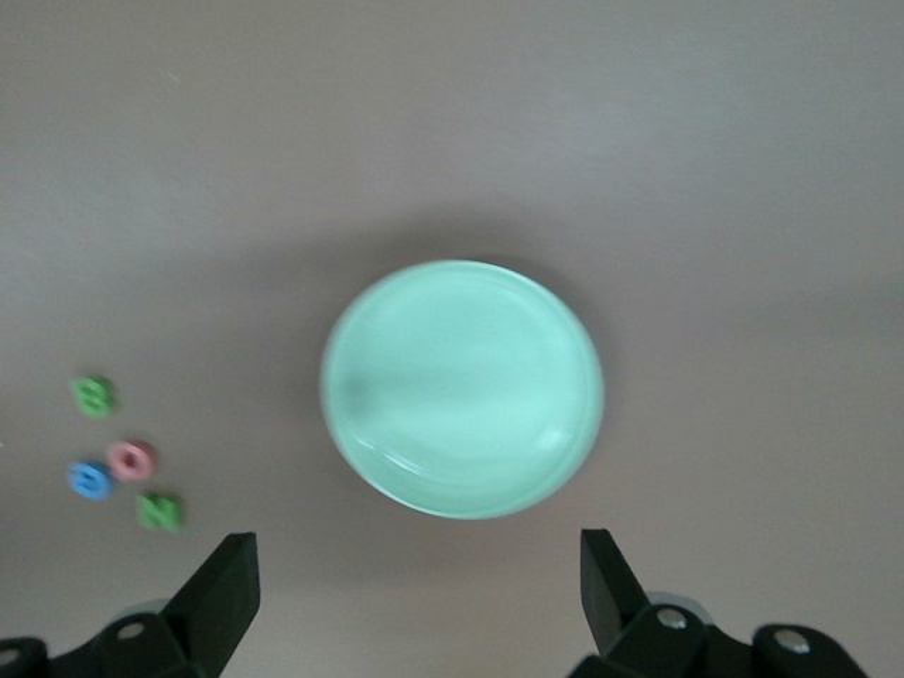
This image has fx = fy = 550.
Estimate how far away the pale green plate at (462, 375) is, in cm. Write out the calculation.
Physical size ≈ 20.3 cm
Edge pixels: (321, 389), (602, 389)
Size in the image = 602 - 321 = 281 px
Depth = focal length × physical size / size in the image = 550 × 20.3 / 281 = 39.7 cm
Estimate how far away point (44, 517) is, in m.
0.494
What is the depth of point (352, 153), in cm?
38.2
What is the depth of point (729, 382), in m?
0.400
